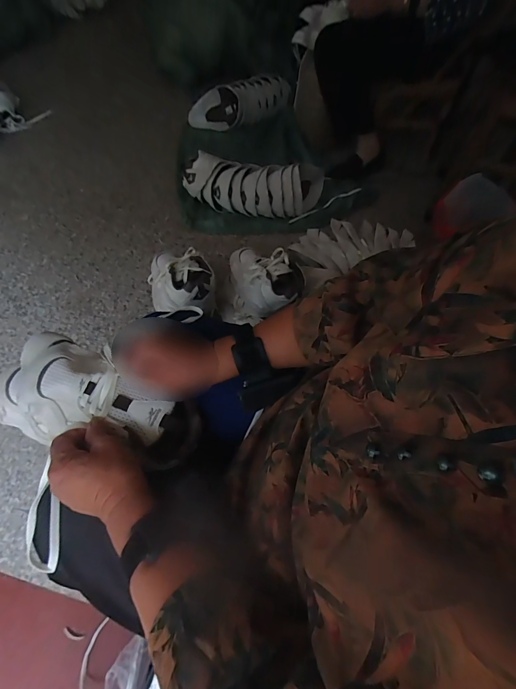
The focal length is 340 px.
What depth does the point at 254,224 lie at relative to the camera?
1.19 metres

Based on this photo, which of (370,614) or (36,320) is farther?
(36,320)

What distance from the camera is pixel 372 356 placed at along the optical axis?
0.785 feet

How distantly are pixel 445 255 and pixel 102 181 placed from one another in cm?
136.0

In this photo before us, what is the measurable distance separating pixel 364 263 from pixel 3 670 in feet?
3.02

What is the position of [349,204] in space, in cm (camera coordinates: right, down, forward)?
(33.1, -50.7, 124.6)

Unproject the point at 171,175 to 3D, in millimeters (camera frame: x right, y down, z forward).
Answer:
(-325, -634, 1290)

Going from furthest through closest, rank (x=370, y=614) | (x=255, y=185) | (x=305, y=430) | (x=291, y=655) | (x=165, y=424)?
(x=255, y=185) → (x=165, y=424) → (x=305, y=430) → (x=291, y=655) → (x=370, y=614)

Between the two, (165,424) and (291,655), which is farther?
(165,424)

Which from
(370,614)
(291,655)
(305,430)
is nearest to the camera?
(370,614)

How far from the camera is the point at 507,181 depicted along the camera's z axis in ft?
3.67

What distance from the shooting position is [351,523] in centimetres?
22.1

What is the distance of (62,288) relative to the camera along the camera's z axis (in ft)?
3.42

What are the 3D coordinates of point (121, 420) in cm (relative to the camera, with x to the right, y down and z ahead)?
(-15.9, 8.8, 40.0)

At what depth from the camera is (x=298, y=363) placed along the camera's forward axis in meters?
0.39

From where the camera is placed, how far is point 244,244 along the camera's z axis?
1.15 meters

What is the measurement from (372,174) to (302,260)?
0.61 metres

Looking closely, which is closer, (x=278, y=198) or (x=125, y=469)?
(x=125, y=469)

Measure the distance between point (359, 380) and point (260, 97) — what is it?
5.247 feet

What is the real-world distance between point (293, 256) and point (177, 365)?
0.72 m

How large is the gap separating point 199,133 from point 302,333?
135.4 centimetres

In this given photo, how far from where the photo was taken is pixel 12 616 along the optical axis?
26.34 inches

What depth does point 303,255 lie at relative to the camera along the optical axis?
3.281 feet
